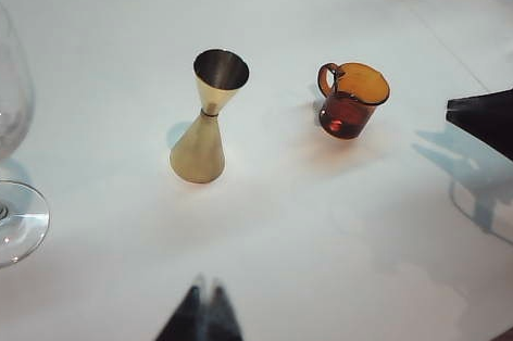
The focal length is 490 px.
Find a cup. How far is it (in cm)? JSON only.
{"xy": [359, 89], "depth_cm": 49.5}
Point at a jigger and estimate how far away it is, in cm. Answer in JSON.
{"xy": [197, 158], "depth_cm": 43.7}
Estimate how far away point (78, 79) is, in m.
0.496
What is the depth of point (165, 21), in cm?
58.2
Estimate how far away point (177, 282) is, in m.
0.387
